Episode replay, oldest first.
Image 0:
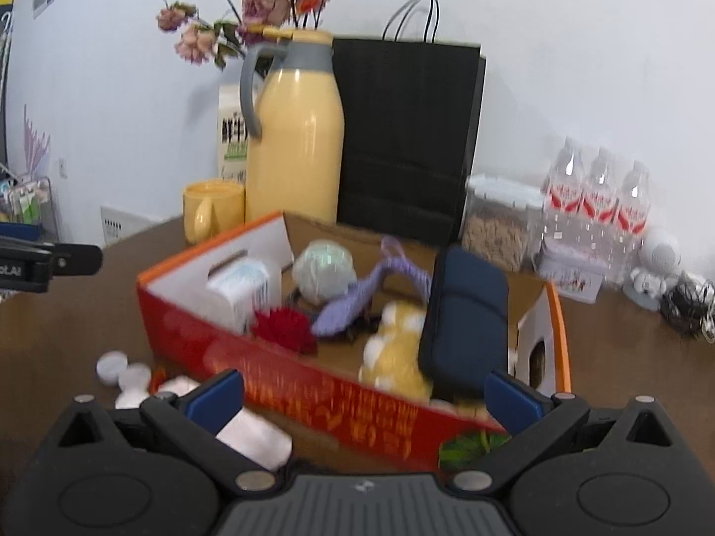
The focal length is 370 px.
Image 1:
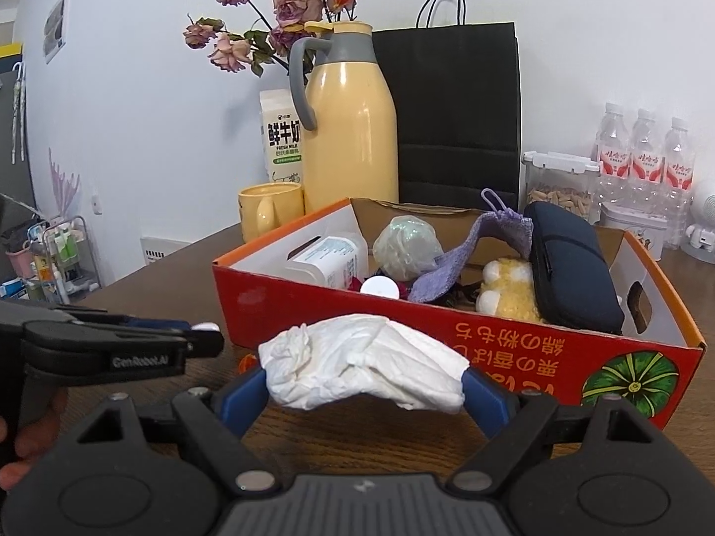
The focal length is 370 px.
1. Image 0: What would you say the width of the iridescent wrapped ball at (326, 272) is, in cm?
About 6.3 cm
